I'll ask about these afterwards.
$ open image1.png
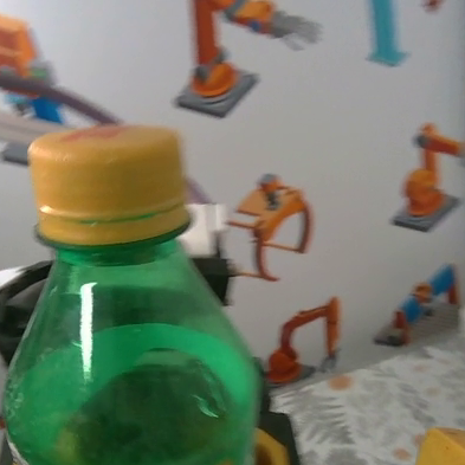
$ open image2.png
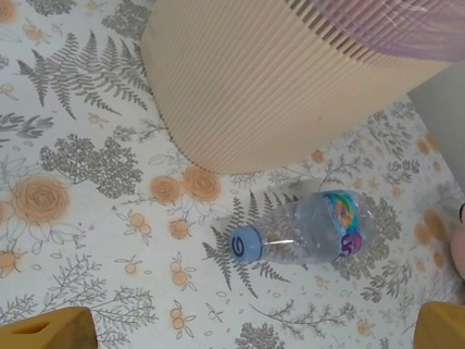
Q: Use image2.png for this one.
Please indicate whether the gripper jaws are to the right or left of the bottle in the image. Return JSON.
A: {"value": "left"}
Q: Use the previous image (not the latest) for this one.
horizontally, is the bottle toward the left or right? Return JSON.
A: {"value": "left"}
